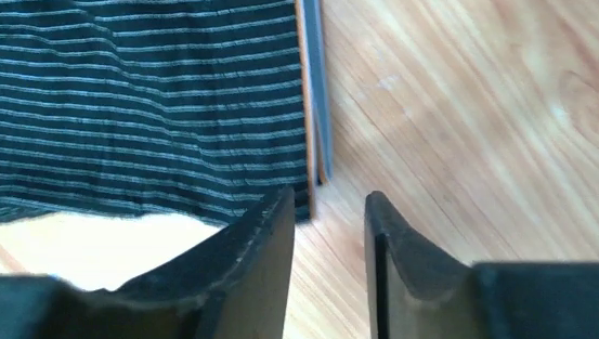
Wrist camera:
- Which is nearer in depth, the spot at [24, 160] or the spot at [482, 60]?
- That's the spot at [482, 60].
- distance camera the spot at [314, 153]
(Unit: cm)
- Approximately 16.8 cm.
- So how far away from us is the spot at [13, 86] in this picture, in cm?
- Close to 18.6 cm.
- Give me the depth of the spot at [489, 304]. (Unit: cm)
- I'd say 4.0 cm.
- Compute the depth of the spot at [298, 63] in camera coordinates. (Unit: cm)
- Depth: 15.6 cm.
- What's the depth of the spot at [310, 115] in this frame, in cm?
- Depth: 16.2 cm.
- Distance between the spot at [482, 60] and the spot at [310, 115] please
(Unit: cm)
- Roughly 6.1 cm.
